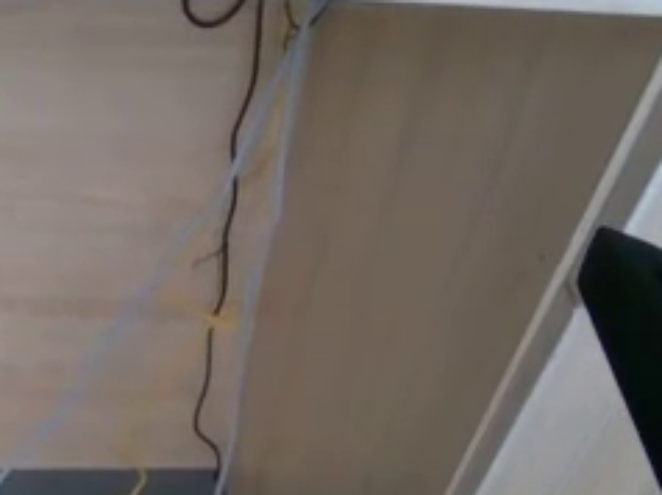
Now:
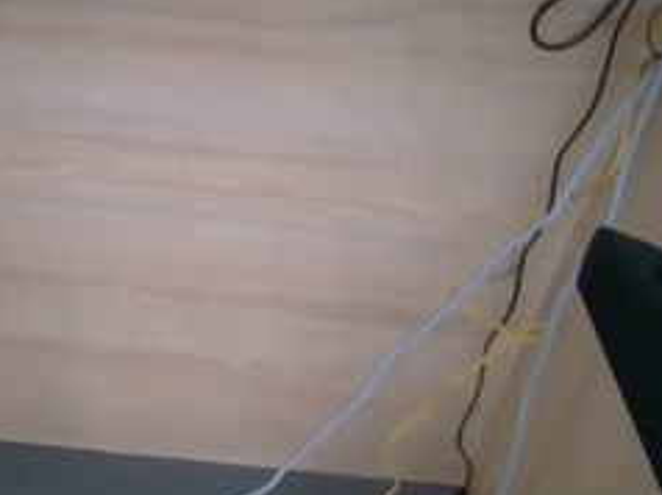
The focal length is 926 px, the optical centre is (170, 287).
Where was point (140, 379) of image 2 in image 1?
out of view
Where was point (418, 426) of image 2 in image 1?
[169, 417]
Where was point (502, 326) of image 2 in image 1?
[219, 309]
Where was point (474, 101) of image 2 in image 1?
[136, 85]
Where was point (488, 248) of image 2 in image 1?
[190, 233]
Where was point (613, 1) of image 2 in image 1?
out of view
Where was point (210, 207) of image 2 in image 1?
out of view
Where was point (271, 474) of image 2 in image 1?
[33, 477]
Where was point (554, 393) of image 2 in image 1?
[265, 375]
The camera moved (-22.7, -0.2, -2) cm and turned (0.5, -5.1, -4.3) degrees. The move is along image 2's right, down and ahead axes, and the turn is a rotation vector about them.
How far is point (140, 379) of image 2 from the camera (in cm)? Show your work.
Match in image 1: out of view, so can't triangulate
Depth by eye ≈ 116.6 cm
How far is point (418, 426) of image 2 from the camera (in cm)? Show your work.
Match in image 1: (169, 417)
Lens distortion: small
Without the rotation = (169, 417) rotated by (-0.5, 5.1, 4.3) degrees = (241, 428)
Shift in x = 241 − 418 = -177 px
Pixels from centre = 241 − 170 = 71 px
Depth = (focal length × move right − pixels from centre × move ahead) / shift = (926 × (-22.7) − 71 × (-2)) / (-177) = (-21020.2 − (-142)) / (-177) = -20878.2 / (-177) = 118.0 cm
